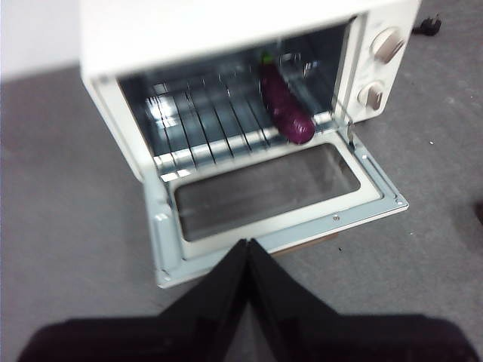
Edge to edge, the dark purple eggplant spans 35 mm.
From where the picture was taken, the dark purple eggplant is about 393 mm away.
